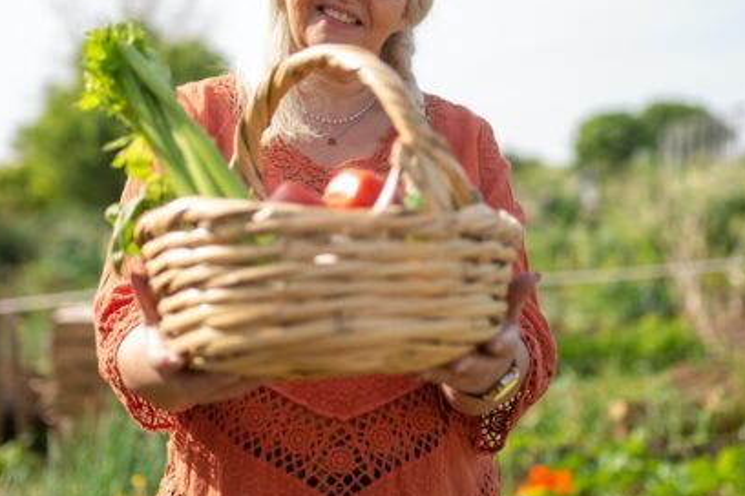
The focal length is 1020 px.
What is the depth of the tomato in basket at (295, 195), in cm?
121.7
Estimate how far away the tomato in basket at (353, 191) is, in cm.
125.9
